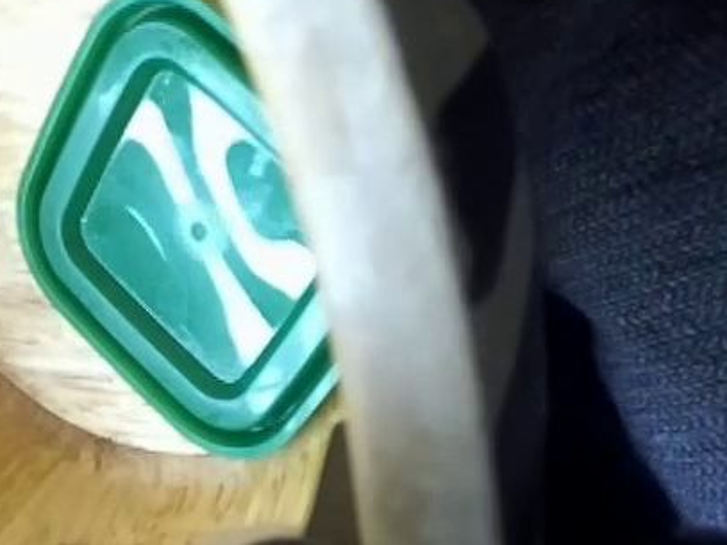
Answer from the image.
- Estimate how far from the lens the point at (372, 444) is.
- 0.117m
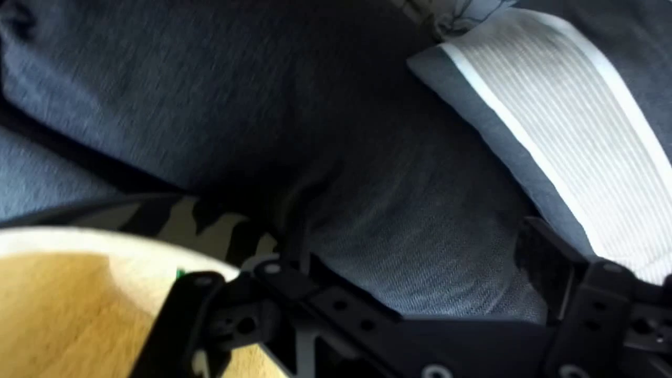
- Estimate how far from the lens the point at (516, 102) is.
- 0.358m
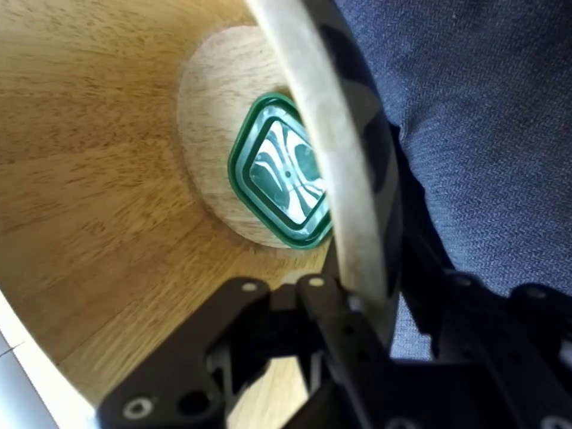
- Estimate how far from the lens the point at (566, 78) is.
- 0.298m
